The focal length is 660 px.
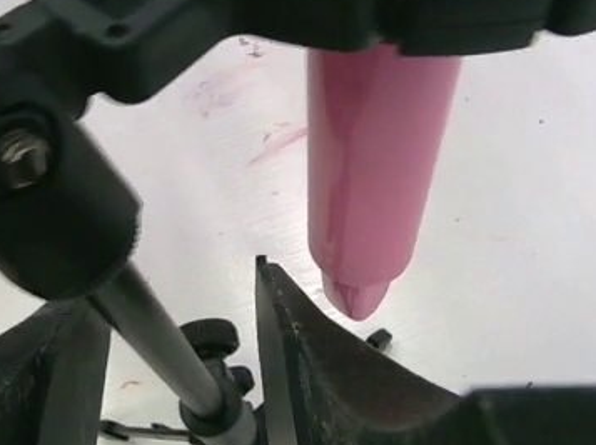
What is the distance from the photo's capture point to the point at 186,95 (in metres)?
0.456

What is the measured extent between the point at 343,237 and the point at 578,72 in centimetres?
31.9

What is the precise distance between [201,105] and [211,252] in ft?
0.371

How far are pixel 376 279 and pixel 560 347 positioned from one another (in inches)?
7.97

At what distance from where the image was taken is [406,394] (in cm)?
7.8

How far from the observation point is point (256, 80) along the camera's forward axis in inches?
17.99

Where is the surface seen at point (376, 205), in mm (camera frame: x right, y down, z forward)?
(20, -4, 173)

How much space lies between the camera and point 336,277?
201mm

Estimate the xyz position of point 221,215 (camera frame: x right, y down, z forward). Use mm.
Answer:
(-49, -4, 411)

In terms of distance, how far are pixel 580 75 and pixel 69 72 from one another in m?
0.418

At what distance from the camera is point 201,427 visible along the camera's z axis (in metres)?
0.197

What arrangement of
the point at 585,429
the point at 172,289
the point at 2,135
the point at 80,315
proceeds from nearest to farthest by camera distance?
the point at 585,429 → the point at 2,135 → the point at 80,315 → the point at 172,289

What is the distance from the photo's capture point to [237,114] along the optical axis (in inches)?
17.51

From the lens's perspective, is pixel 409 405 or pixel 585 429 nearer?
pixel 585 429

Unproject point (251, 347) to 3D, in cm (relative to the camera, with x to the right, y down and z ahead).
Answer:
(-2.7, 7.0, 37.2)

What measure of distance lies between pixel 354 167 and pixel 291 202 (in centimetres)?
25.1

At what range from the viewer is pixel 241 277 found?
15.41 inches

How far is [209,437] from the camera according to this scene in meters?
0.202

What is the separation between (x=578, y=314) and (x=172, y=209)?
23.9 centimetres

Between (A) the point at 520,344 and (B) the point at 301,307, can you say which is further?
(A) the point at 520,344

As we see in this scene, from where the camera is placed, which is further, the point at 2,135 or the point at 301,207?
the point at 301,207

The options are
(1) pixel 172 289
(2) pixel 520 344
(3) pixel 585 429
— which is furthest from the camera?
(1) pixel 172 289

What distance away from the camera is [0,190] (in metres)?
0.072
